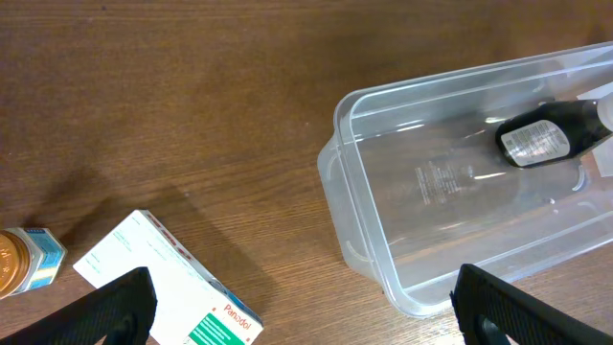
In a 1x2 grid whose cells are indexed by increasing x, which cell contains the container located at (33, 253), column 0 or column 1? Column 0
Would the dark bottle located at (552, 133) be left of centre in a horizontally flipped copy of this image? Yes
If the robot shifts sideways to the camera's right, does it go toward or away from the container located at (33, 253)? Away from
